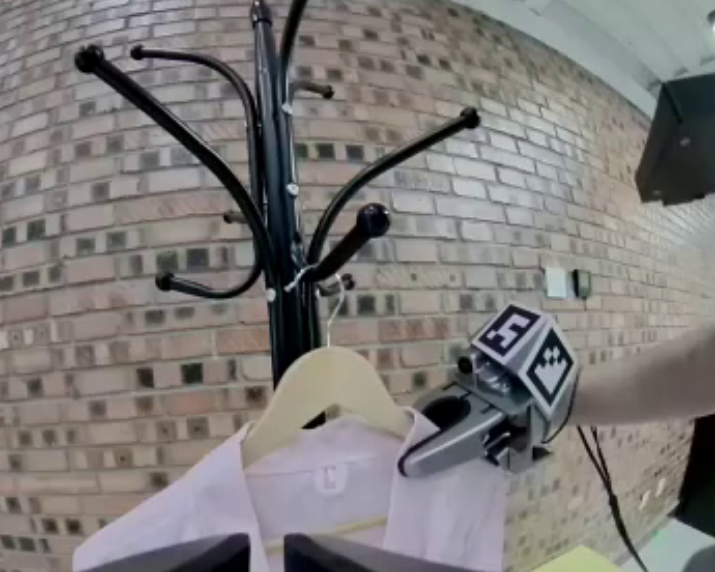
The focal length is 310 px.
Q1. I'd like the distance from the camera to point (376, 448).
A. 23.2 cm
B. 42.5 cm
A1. A. 23.2 cm

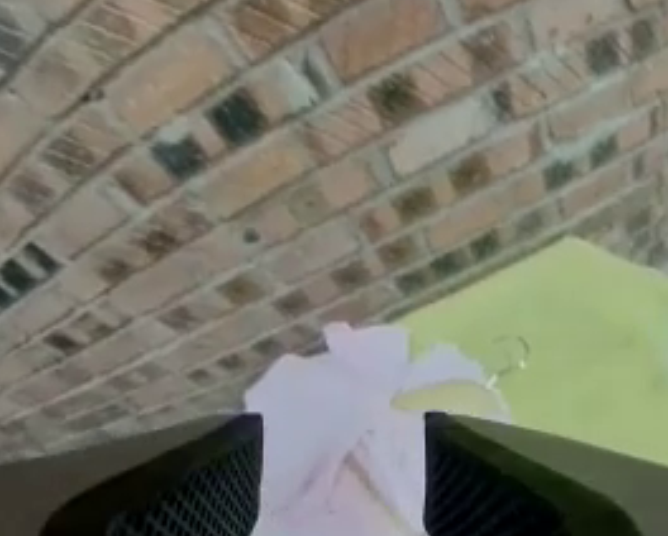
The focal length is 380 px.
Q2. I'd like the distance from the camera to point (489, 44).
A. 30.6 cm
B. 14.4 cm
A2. A. 30.6 cm

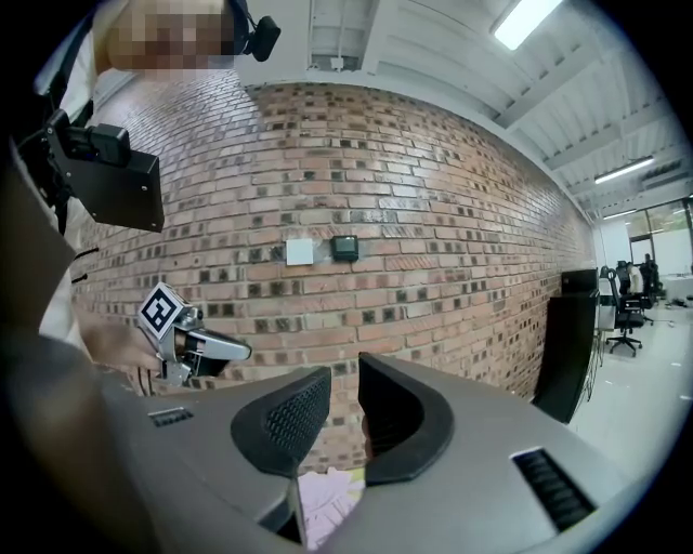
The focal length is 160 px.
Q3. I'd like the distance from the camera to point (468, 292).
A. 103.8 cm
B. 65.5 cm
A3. B. 65.5 cm

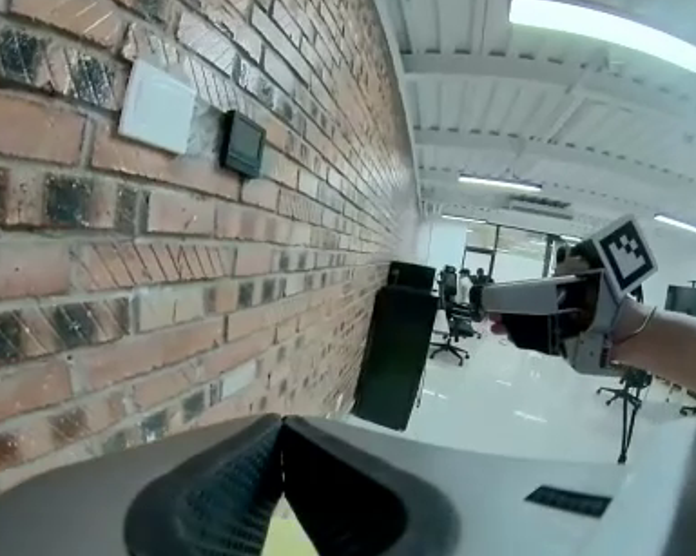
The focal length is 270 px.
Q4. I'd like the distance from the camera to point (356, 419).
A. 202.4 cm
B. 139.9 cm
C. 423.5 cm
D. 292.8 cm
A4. A. 202.4 cm

